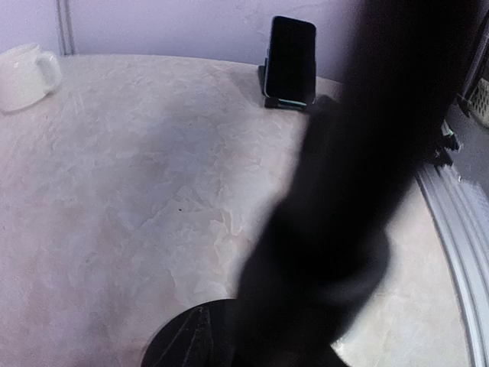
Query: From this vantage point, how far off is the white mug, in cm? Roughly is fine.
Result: ~30 cm.
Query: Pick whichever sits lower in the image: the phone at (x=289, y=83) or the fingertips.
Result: The fingertips.
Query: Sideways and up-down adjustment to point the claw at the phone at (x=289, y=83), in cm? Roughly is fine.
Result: 6 cm to the right; 6 cm up.
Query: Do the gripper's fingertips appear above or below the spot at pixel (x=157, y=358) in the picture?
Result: Above.
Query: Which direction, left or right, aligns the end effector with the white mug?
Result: Left.
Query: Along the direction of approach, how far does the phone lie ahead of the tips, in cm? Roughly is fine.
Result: ~31 cm.
